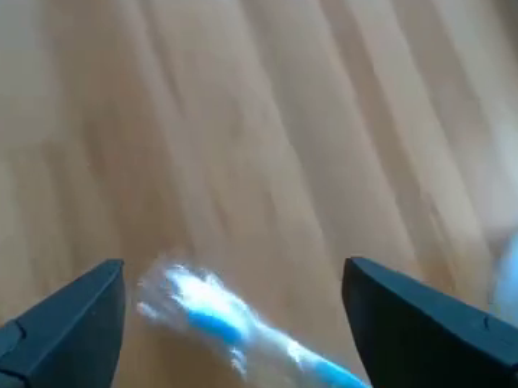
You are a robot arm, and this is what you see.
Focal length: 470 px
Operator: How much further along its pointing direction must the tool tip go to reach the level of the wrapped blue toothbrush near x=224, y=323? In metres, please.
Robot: Looks like 0.06 m.
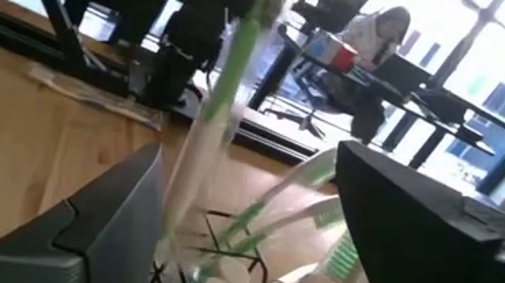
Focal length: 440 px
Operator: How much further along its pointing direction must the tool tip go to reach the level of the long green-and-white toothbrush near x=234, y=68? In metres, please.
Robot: Looks like 0.08 m.
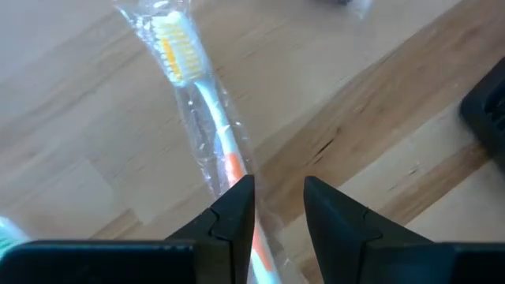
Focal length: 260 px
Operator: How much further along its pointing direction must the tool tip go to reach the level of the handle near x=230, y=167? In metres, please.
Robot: Looks like 0.02 m.
